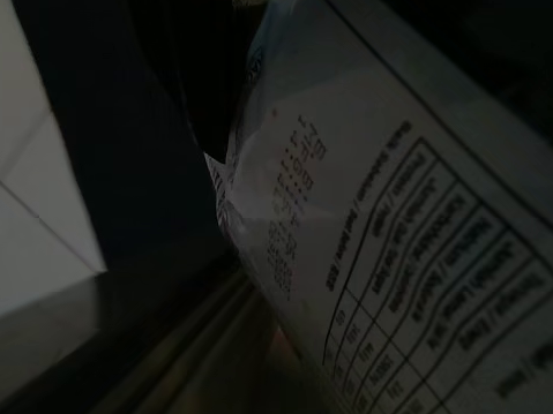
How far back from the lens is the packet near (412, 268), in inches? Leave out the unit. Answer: 3.5
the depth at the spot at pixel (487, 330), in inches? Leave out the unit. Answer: 3.2
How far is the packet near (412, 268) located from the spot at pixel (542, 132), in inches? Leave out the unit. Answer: 1.3
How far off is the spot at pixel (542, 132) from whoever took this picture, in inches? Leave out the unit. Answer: 2.9
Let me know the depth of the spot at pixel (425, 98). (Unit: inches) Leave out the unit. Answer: 3.2
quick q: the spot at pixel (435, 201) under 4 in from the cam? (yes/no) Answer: yes
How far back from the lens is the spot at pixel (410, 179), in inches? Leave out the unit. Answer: 3.4
